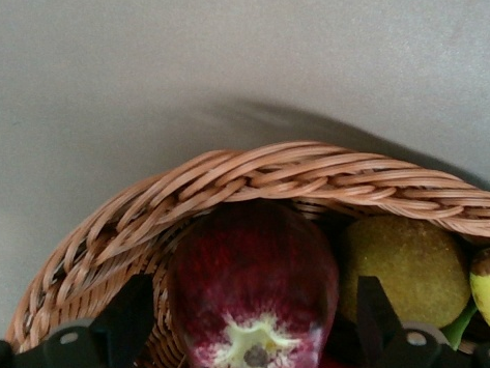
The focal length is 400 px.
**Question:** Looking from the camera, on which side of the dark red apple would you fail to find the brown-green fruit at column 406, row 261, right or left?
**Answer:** left

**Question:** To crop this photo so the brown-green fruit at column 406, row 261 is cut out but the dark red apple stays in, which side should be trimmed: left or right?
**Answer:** right

